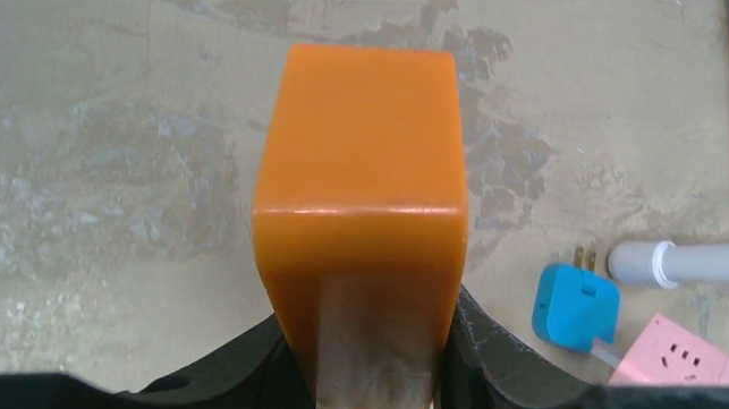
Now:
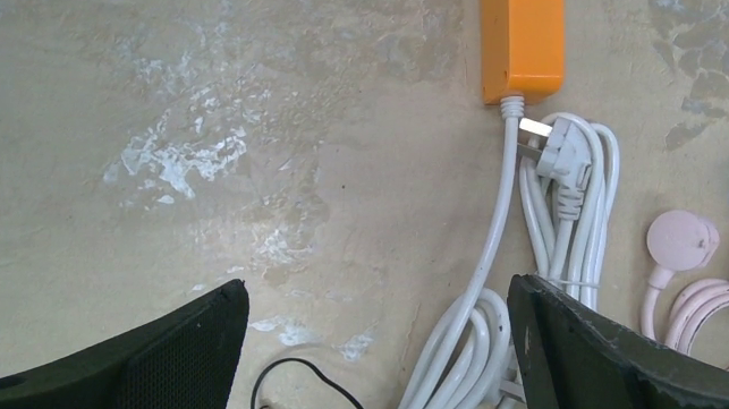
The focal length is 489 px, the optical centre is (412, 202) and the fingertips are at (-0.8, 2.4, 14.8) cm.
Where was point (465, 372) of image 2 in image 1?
out of view
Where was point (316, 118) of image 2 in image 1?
[59, 330]
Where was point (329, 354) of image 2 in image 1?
out of view
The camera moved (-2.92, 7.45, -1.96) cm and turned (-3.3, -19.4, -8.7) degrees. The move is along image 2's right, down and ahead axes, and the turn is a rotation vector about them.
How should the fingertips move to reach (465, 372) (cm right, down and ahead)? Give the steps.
Same point in image 1: out of view, so can't triangulate
Estimated depth ≈ 25.6 cm
Right of the camera = (x - centre x) · depth / focal length = (465 - 412) · 25.6 / 489 = 2.8 cm
Down from the camera = (y - centre y) · depth / focal length = (372 - 202) · 25.6 / 489 = 8.9 cm
Offset = (right, down, depth) - fingertips = (2.8, 8.9, 25.6) - (-0.8, 2.4, 14.8) = (3.6, 6.5, 10.8) cm
Between the fingers? no
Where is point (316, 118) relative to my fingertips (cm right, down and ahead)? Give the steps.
Same point in image 1: (59, 330)
Lens distortion: small
Without the rotation = (59, 330) rotated by (3.3, 19.4, 8.7) degrees = (259, 248)
Disparity in y = 248 - 118 = 130 px
Pixels from centre = 248 - 202 = 46 px
Depth = (focal length · move down - pixels from centre · move ahead) / disparity = (489 · 7.45 - 46 · (-1.96)) / 130 = (3643.05 - (-90.16)) / 130 = 3733.21 / 130 = 28.7 cm
Right of the camera = (x - centre x) · depth / focal length = (316 - 412) · 28.7 / 489 = -5.6 cm
Down from the camera = (y - centre y) · depth / focal length = (118 - 202) · 28.7 / 489 = -4.9 cm
Offset = (right, down, depth) - fingertips = (-5.6, -4.9, 28.7) - (-0.8, 2.4, 14.8) = (-4.8, -7.3, 13.9) cm
Between the fingers? no
